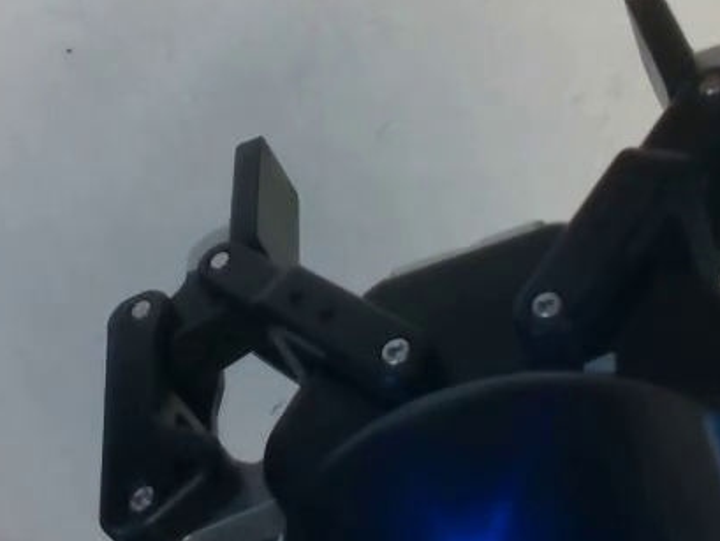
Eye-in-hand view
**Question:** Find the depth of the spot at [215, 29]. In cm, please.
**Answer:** approximately 43.3 cm

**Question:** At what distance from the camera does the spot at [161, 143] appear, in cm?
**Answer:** approximately 46.9 cm

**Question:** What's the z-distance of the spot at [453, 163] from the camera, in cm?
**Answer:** approximately 46.4 cm

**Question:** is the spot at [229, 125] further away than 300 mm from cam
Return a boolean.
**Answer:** true

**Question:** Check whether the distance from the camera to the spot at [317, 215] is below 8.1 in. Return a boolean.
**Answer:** false

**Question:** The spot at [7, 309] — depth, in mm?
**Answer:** approximately 535 mm

